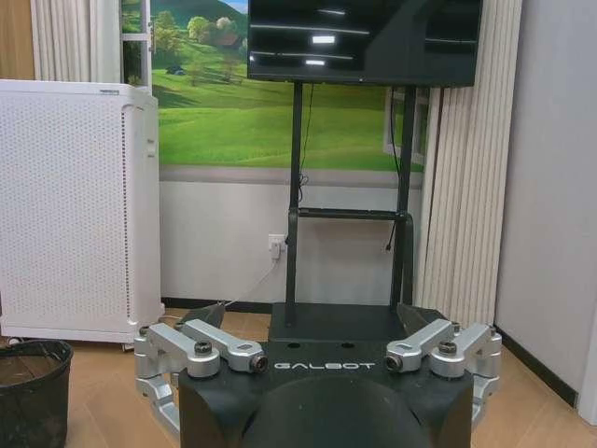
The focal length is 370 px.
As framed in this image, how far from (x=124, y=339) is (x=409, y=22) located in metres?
1.75

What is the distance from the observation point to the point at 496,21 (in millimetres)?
1582

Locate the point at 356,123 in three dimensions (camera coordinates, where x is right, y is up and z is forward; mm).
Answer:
(313, 512, 1811)

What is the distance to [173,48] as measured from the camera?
5.900 feet

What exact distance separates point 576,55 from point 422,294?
112.9 cm

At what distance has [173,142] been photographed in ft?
6.14

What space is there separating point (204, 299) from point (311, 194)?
81.2 cm

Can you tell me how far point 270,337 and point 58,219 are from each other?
0.96 metres

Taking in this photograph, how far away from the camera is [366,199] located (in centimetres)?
186.8

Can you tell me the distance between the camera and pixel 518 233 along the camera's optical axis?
1.62 metres

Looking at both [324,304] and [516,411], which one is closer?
[516,411]

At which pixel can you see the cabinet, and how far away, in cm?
(76,211), 140.5 cm

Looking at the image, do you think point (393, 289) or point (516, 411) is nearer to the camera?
point (516, 411)

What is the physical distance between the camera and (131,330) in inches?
55.80

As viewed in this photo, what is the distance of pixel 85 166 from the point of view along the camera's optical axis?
4.516 ft

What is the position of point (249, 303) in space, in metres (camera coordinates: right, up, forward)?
(-0.239, -0.418, 1.983)

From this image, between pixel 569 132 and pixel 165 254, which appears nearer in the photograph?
pixel 569 132

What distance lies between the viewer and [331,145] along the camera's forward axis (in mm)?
1833
